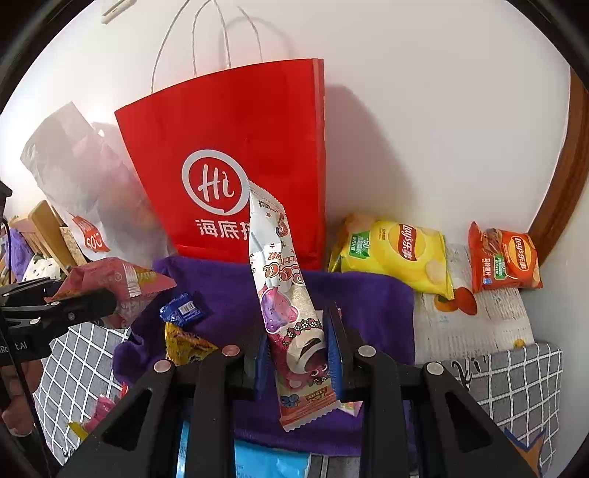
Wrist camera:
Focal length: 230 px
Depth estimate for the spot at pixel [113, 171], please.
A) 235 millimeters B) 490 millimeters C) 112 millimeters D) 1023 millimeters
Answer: A
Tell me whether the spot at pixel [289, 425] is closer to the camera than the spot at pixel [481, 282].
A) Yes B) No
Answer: A
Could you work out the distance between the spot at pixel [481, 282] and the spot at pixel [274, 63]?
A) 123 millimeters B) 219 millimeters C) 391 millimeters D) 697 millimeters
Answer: C
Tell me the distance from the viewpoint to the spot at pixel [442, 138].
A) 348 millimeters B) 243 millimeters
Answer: B
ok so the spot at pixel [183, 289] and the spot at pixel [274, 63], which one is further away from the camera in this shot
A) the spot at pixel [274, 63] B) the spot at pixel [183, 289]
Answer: B
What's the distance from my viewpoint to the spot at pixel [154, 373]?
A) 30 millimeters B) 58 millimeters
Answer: B
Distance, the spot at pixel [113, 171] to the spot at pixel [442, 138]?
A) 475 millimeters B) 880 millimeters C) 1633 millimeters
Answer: A
